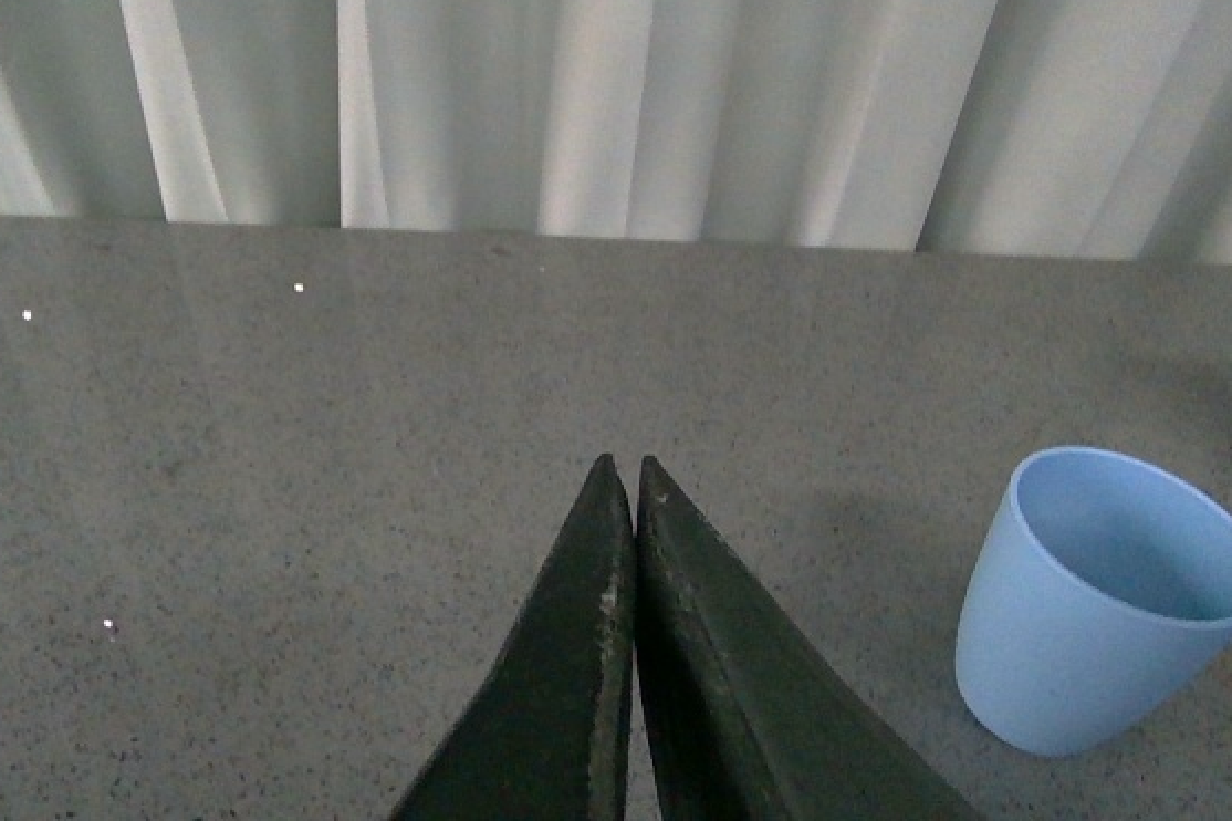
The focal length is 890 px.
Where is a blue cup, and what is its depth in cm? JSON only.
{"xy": [1093, 600], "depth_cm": 27.3}
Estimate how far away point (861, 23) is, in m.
0.56
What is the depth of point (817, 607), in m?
0.39
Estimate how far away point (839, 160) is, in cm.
61.2
